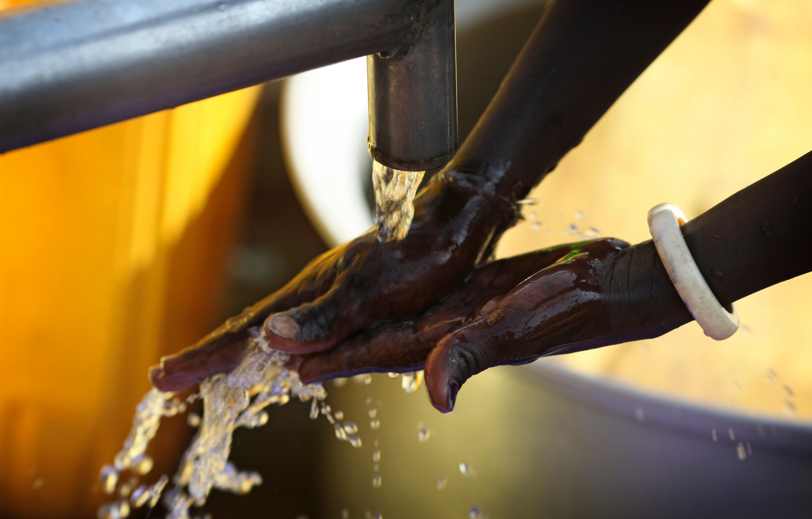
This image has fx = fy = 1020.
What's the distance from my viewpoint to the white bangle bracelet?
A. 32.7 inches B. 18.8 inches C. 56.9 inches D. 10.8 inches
B.
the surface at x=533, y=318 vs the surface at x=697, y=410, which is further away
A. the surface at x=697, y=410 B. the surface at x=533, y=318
A.
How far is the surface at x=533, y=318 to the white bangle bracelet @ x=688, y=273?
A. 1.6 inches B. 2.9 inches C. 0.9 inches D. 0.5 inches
B.
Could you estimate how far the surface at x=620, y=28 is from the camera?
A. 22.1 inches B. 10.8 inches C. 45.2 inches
A.
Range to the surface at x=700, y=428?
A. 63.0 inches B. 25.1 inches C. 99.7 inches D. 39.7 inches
B.
